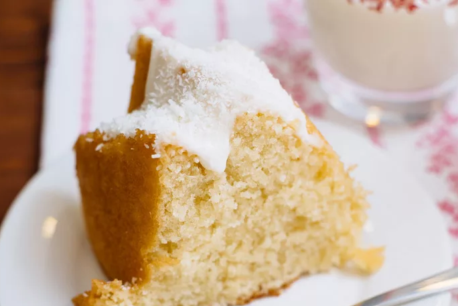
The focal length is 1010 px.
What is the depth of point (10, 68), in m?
0.498
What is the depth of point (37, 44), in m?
0.510
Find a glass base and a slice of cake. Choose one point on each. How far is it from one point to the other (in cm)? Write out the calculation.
Glass base: pixel (382, 100), depth ≈ 46.1 cm
Slice of cake: pixel (207, 193), depth ≈ 36.1 cm
Offset across the image ≈ 8.7 cm
Depth offset = 46.1 − 36.1 = 10.0 cm
Distance = √(offset across the image² + depth offset²) = √(8.7² + 10.0²) = 13.3 cm
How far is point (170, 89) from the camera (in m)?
0.362
